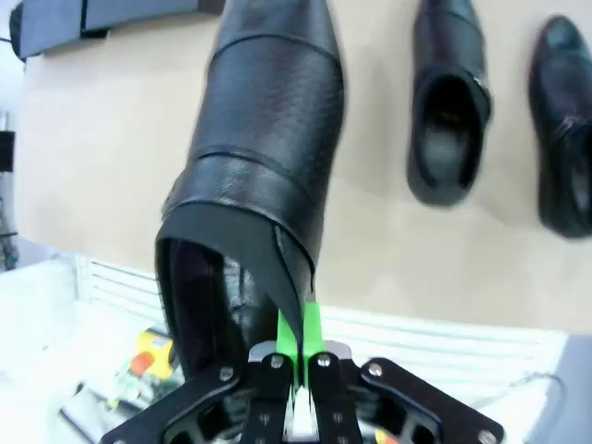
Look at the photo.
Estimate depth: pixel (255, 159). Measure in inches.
The depth is 4.7 in.
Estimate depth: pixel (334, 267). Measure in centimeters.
Roughly 39.6 cm from the viewpoint.
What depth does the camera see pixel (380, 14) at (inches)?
Roughly 13.1 in.
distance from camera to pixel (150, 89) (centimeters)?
42.5 cm from the camera.
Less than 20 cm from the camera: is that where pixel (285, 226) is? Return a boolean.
True
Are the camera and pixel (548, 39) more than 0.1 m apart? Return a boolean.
True
